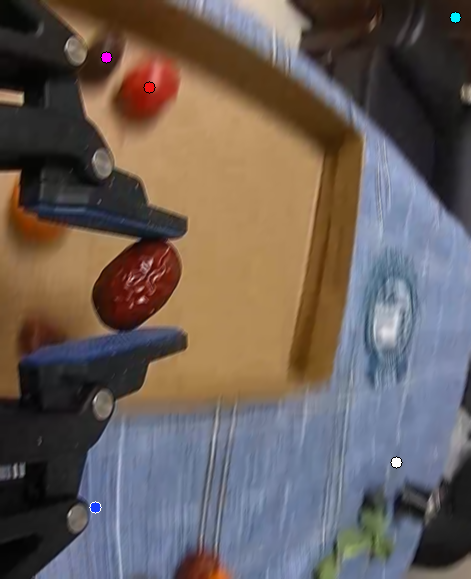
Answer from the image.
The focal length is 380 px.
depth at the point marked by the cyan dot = 938 millimetres
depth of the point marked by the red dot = 172 millimetres
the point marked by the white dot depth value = 447 millimetres
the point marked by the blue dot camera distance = 198 millimetres
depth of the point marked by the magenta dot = 159 millimetres
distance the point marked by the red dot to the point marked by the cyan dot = 1427 millimetres
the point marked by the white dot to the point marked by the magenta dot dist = 536 millimetres
